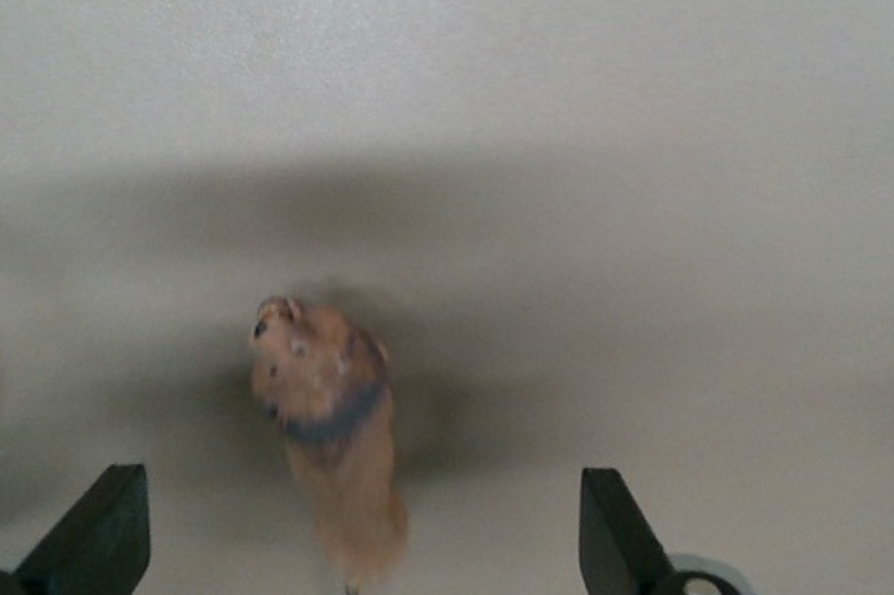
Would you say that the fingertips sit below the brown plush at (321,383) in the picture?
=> Yes
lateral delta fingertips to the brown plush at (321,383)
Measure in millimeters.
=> Left by 14 millimeters
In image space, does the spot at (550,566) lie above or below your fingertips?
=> Below
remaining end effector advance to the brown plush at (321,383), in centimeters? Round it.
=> 3 centimeters
